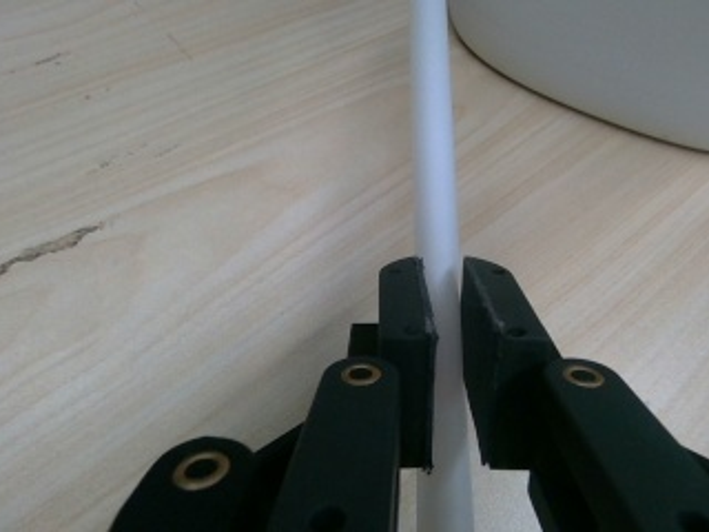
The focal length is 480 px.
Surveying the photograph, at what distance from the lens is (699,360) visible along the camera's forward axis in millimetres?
151

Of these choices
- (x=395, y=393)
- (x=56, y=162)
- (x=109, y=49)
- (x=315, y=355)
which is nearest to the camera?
(x=395, y=393)

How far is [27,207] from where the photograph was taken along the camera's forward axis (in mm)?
163

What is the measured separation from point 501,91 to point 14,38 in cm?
19.8

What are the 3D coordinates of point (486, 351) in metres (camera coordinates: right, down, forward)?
(0.023, 0.015, 0.081)

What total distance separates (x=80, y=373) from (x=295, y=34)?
15.9cm

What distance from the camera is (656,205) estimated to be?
182 millimetres

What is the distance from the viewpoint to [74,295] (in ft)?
0.490

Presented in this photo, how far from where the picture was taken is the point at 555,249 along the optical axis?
169mm

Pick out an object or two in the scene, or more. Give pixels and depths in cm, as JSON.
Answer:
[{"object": "bin", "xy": [683, 67], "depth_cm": 17.0}]

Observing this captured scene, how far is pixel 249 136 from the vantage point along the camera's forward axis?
0.602 feet

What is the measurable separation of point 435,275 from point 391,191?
7.4 cm

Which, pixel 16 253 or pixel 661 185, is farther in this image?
pixel 661 185

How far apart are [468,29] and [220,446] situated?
20.4cm

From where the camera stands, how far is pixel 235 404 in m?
0.137

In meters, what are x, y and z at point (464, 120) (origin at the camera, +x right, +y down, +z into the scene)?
(0.046, -0.060, 0.196)

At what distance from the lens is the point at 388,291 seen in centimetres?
9.3

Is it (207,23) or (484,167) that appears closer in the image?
(484,167)
